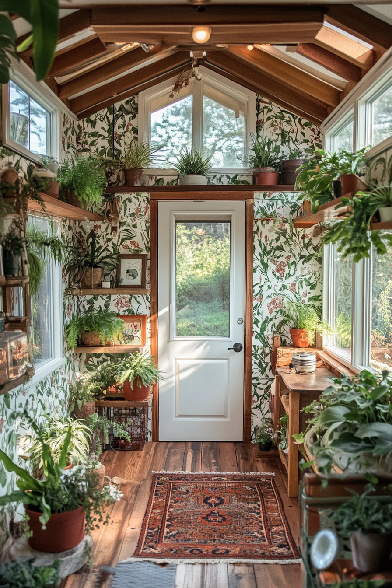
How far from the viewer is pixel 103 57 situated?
3467 mm

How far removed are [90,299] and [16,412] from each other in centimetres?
172

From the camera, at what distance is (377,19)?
8.54ft

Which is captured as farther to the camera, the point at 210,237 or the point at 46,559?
the point at 210,237

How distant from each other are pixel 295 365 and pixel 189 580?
1.70 meters

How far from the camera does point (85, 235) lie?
4383 mm

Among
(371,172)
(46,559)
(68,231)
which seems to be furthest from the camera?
(68,231)

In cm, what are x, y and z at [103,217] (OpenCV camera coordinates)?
(-83, -68, 427)

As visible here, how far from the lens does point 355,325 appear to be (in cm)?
321

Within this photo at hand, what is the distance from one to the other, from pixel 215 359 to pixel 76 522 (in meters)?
2.14

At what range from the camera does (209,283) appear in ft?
14.4

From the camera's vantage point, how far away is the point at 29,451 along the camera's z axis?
292cm

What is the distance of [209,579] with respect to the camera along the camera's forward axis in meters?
2.51

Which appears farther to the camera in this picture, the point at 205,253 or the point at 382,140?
the point at 205,253

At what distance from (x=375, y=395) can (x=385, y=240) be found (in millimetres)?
967

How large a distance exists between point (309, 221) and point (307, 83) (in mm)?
1046

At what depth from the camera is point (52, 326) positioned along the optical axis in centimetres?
376

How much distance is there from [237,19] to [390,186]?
4.47 ft

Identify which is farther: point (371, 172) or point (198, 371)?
point (198, 371)

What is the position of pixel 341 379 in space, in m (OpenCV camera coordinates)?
(0.80, 0.47, 2.63)

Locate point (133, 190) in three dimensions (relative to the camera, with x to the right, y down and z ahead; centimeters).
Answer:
(-56, -93, 429)

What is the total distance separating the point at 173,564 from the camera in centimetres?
265

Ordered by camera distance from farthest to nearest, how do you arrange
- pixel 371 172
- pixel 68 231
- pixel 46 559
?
pixel 68 231
pixel 371 172
pixel 46 559
